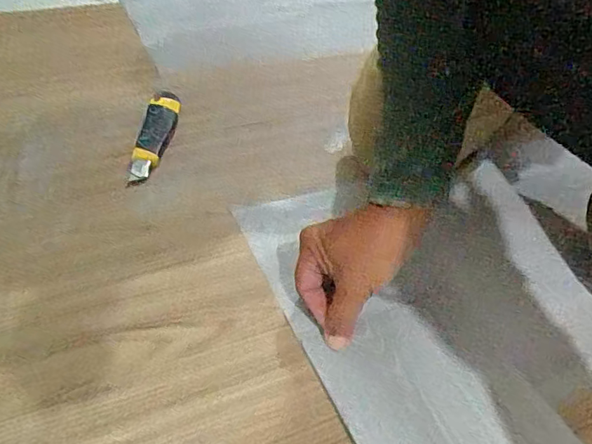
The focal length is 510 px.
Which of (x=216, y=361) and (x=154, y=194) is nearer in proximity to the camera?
(x=216, y=361)

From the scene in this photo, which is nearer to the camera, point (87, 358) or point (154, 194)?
point (87, 358)

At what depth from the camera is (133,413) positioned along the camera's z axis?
1.215ft

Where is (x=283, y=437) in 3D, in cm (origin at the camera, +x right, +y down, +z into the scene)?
(-0.9, 15.5, 36.4)

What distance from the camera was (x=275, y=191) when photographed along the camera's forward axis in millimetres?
554

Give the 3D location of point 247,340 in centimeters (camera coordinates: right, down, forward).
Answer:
(-4.0, 9.8, 42.2)

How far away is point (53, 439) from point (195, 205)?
0.259 m

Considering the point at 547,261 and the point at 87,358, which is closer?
the point at 87,358

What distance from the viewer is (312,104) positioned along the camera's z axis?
70.3 cm

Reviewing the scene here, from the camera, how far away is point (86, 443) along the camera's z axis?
35.4 centimetres

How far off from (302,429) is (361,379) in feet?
0.197

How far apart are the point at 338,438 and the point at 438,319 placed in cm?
14.7

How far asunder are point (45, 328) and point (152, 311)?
0.083 meters

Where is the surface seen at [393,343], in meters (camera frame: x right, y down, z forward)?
(0.080, 0.100, 0.419)

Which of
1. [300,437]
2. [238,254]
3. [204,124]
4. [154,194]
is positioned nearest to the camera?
[300,437]

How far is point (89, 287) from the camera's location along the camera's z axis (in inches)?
17.43

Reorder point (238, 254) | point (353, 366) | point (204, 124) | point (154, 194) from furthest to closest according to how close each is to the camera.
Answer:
point (204, 124)
point (154, 194)
point (238, 254)
point (353, 366)

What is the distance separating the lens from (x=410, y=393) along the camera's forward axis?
38.6cm

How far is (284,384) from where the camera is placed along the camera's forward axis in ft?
1.295

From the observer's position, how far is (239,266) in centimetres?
47.8

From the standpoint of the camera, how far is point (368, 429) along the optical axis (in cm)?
36.7

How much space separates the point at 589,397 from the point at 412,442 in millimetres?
156

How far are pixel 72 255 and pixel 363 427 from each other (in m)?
0.294
